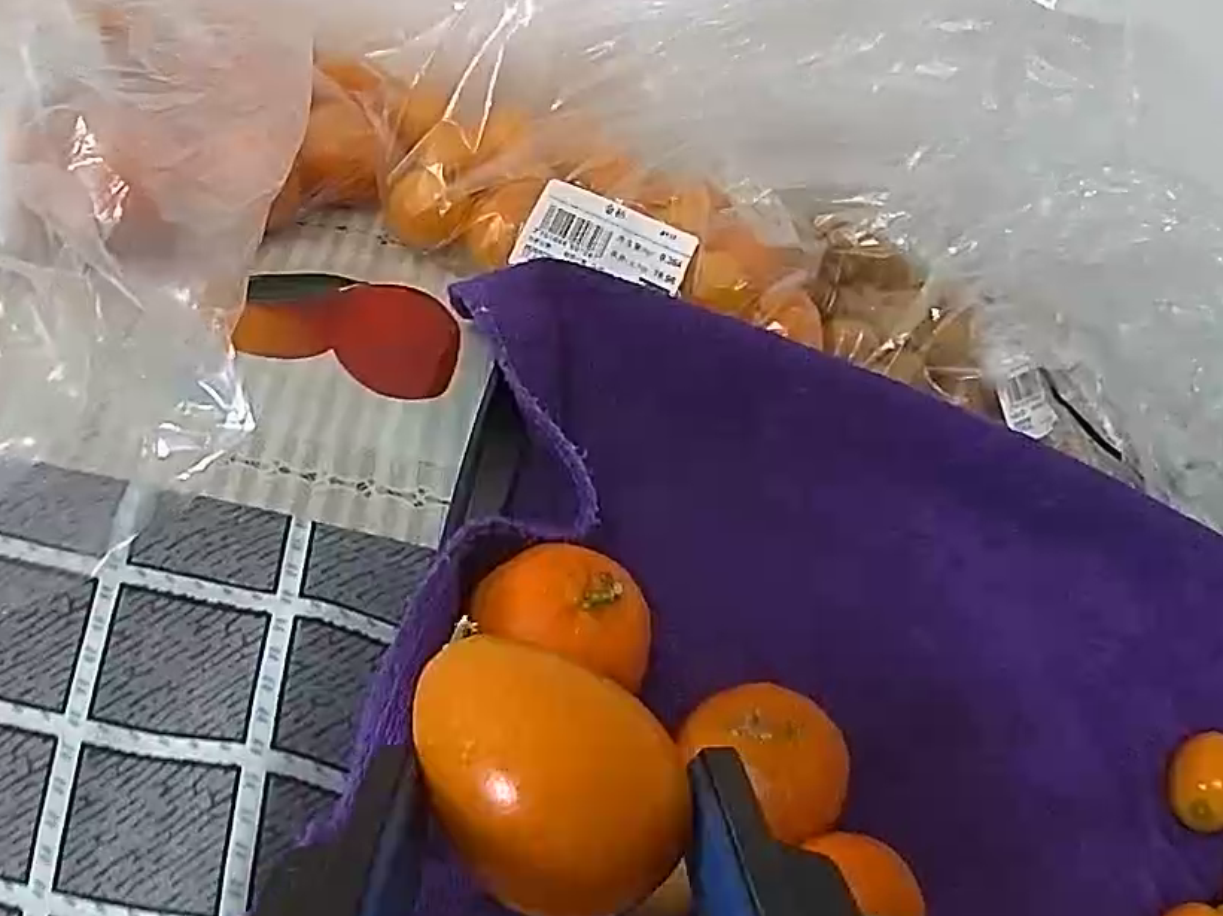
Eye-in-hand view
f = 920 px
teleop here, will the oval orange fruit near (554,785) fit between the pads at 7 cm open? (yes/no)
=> yes
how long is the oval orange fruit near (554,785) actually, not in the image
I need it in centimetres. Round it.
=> 4 cm
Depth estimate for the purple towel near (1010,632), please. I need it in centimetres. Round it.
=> 28 cm
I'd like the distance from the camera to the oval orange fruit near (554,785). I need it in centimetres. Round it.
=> 10 cm
